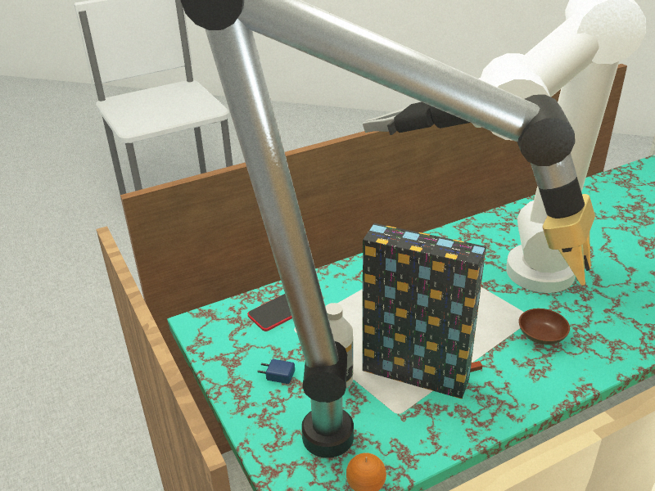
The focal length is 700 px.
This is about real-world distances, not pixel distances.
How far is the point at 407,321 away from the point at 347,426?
0.649 ft

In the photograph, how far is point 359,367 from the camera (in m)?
1.28

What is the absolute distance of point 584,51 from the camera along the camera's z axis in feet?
3.76

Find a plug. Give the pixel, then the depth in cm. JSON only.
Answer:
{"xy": [279, 371], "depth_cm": 124.6}

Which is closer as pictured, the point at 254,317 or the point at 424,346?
the point at 424,346

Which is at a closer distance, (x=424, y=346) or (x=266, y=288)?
(x=424, y=346)

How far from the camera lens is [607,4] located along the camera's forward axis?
1112mm

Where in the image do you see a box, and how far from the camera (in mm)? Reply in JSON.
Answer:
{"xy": [420, 308], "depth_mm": 1133}

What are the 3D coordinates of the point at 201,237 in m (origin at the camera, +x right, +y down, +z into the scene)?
(-0.281, -0.017, 1.546)

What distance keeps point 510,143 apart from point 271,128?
119.6cm

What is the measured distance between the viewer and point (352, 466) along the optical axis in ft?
3.42

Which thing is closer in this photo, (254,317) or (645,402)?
(645,402)

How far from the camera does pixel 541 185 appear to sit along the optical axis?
87.8 centimetres

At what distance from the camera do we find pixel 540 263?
1410mm

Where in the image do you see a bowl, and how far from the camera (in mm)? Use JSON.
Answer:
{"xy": [544, 326], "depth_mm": 1352}

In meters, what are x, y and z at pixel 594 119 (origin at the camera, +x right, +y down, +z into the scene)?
(0.478, -0.225, 1.247)

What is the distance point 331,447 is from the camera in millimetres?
1096

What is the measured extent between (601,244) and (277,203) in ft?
3.24

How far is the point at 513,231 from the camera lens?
162.7 centimetres

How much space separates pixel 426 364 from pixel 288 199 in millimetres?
474
